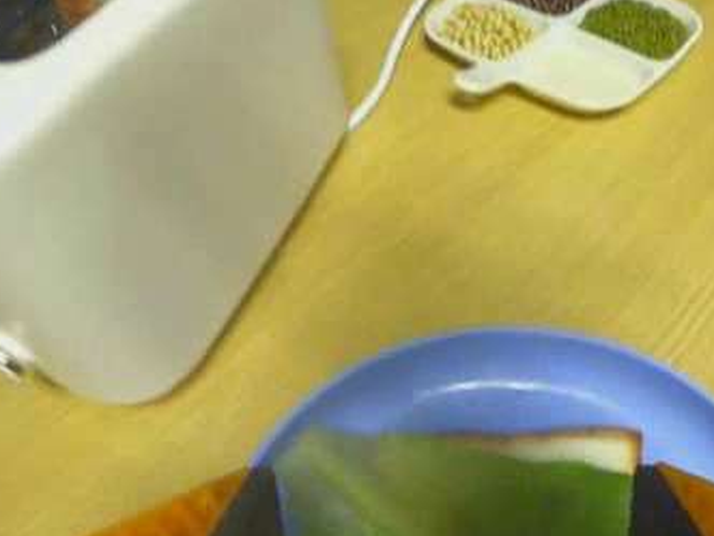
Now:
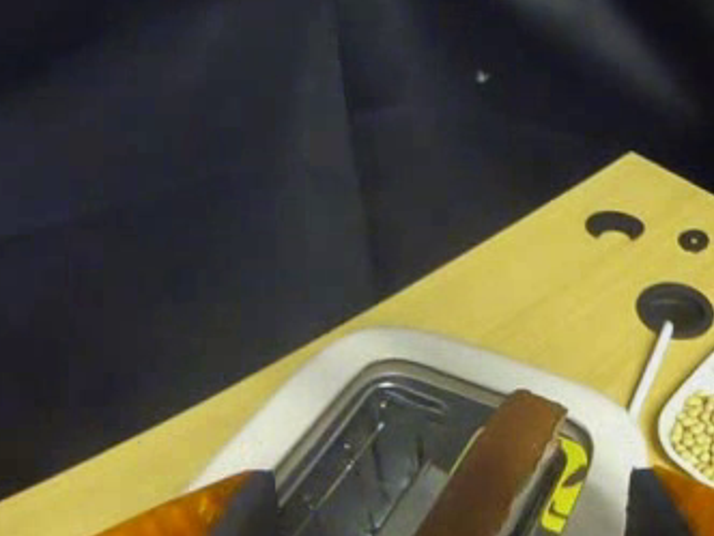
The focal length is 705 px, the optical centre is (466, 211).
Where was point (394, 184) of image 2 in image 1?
out of view
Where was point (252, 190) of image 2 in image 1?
out of view
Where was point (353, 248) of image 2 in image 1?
hidden
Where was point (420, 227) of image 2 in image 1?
hidden
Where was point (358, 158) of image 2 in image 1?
out of view
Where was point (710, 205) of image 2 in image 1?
out of view
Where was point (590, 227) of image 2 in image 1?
out of view
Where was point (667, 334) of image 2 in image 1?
out of view
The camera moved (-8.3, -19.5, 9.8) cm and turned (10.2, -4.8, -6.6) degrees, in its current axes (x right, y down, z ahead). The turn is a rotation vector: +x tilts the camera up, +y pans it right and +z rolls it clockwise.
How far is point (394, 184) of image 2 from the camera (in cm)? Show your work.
Same point in image 1: out of view, so can't triangulate
Estimated depth ≈ 84.1 cm
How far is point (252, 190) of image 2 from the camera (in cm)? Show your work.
Same point in image 1: out of view, so can't triangulate
Estimated depth ≈ 78.2 cm
